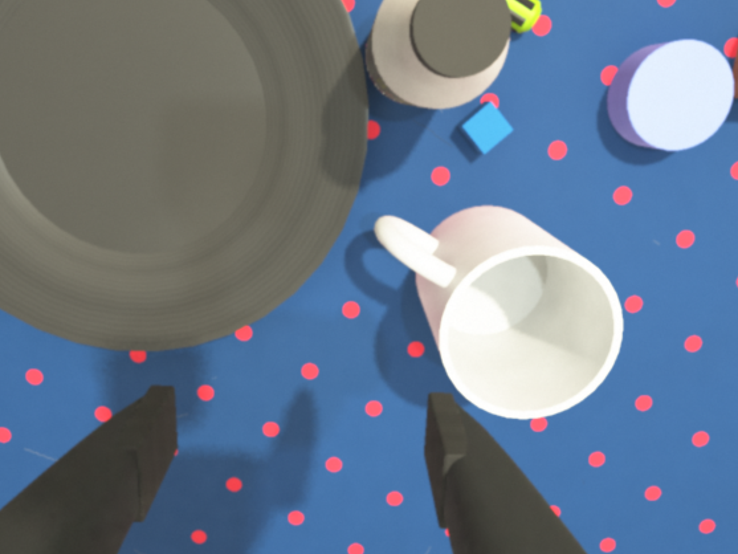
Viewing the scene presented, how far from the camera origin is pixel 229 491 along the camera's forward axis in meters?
0.42

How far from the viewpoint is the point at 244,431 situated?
0.41 m

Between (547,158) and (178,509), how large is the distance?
31.1 centimetres

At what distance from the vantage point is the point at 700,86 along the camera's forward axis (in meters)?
0.34

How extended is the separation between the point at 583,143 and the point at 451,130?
73mm

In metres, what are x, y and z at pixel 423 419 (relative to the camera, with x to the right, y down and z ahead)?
(0.033, 0.088, 0.416)

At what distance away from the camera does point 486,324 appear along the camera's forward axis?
1.302 ft

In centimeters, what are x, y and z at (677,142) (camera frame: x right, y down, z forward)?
(15.5, -6.7, 35.0)

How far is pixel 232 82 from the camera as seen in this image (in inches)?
14.11

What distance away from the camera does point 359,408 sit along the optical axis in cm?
41.3

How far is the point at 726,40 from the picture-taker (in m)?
0.36

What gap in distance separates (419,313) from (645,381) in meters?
0.14

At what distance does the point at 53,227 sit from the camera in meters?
0.37

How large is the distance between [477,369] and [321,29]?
18.6cm
